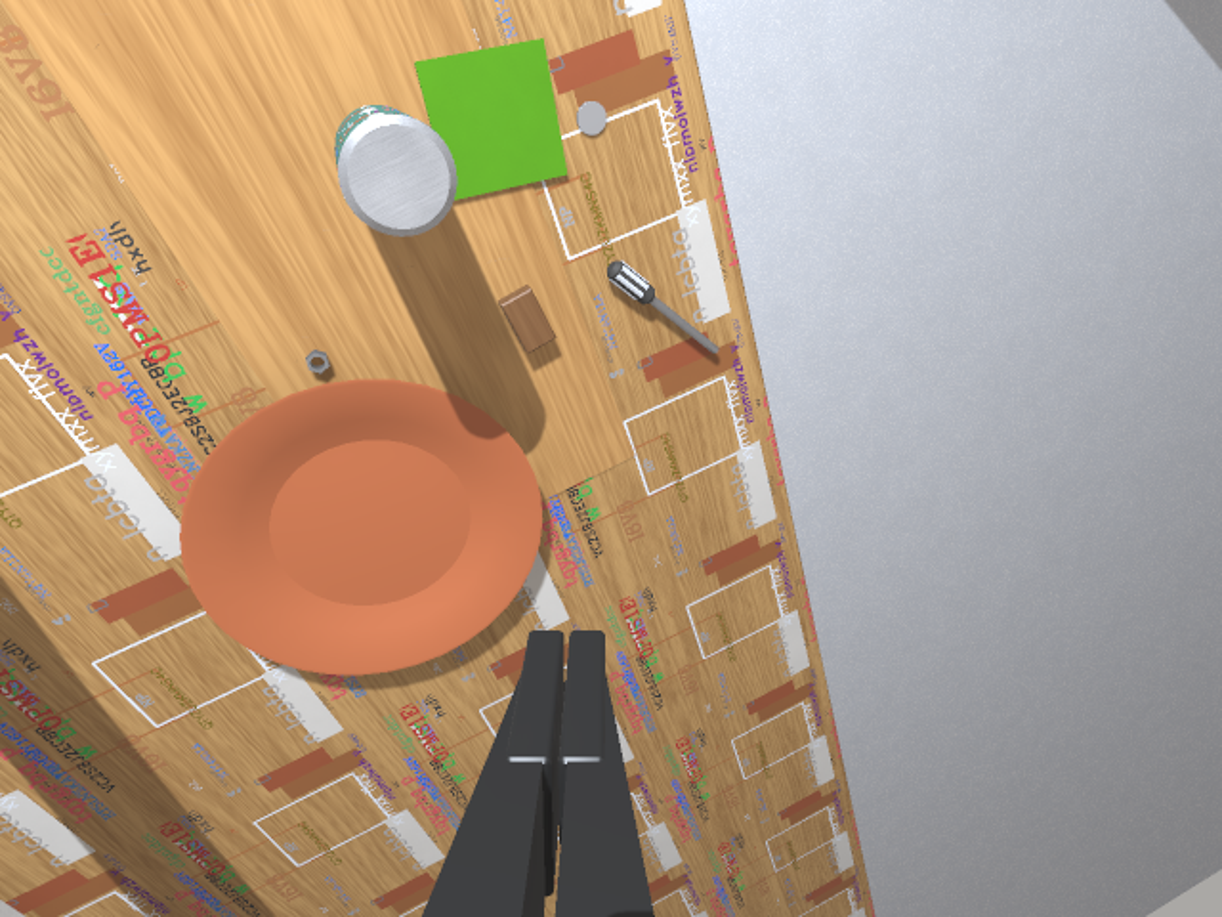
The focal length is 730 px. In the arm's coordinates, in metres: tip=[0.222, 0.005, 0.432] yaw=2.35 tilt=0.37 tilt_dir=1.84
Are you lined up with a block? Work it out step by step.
Block: at (527, 318)
Spot straight below the gripper: (384, 226)
Error right in the image: about 0.087 m
Error up in the image: about -0.063 m
Image right, in the arm's axes = (cos(yaw), sin(yaw)) = (cos(2.35), sin(2.35)) = (-0.703, 0.711)
Image up, in the arm's axes = (-sin(yaw), cos(yaw)) = (-0.711, -0.703)
Move = error right * image right + error up * image up = 0.087 * (-0.703, 0.711) + (-0.063) * (-0.711, -0.703) = (-0.016, 0.106) m
New position = tip + move = (0.222, 0.005) + (-0.016, 0.106) = (0.206, 0.111) m
Distance to move = sqrt((-0.016)^2 + 0.106^2) = 0.107 m
Lined up (within 0.02 m)? 0.107 >= 0.02, so no
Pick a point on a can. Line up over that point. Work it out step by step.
Can: at (394, 170)
Spot straight below the gripper: (384, 226)
Error right in the image: about 0.001 m
Error up in the image: about 0.047 m
Image right, in the arm's axes = (cos(yaw), sin(yaw)) = (cos(2.35), sin(2.35)) = (-0.703, 0.711)
Image up, in the arm's axes = (-sin(yaw), cos(yaw)) = (-0.711, -0.703)
Move = error right * image right + error up * image up = 0.001 * (-0.703, 0.711) + 0.047 * (-0.711, -0.703) = (-0.034, -0.032) m
New position = tip + move = (0.222, 0.005) + (-0.034, -0.032) = (0.188, -0.027) m
Distance to move = sqrt((-0.034)^2 + (-0.032)^2) = 0.047 m
Already lined up (within 0.02 m)? 0.047 >= 0.02, so no
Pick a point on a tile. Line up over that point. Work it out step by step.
Tile: at (495, 115)
Spot straight below the gripper: (384, 226)
Error right in the image: about 0.074 m
Error up in the image: about 0.063 m
Image right, in the arm's axes = (cos(yaw), sin(yaw)) = (cos(2.35), sin(2.35)) = (-0.703, 0.711)
Image up, in the arm's axes = (-sin(yaw), cos(yaw)) = (-0.711, -0.703)
Move = error right * image right + error up * image up = 0.074 * (-0.703, 0.711) + 0.063 * (-0.711, -0.703) = (-0.097, 0.008) m
New position = tip + move = (0.222, 0.005) + (-0.097, 0.008) = (0.125, 0.013) m
Distance to move = sqrt((-0.097)^2 + 0.008^2) = 0.097 m
Already lined up (within 0.02 m)? 0.097 >= 0.02, so no
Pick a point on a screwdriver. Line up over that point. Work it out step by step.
Screwdriver: at (646, 295)
Spot straight below the gripper: (384, 226)
Error right in the image: about 0.174 m
Error up in the image: about -0.054 m
Image right, in the arm's axes = (cos(yaw), sin(yaw)) = (cos(2.35), sin(2.35)) = (-0.703, 0.711)
Image up, in the arm's axes = (-sin(yaw), cos(yaw)) = (-0.711, -0.703)
Move = error right * image right + error up * image up = 0.174 * (-0.703, 0.711) + (-0.054) * (-0.711, -0.703) = (-0.084, 0.162) m
New position = tip + move = (0.222, 0.005) + (-0.084, 0.162) = (0.138, 0.167) m
Distance to move = sqrt((-0.084)^2 + 0.162^2) = 0.182 m
Already lined up (within 0.02 m)? 0.182 >= 0.02, so no
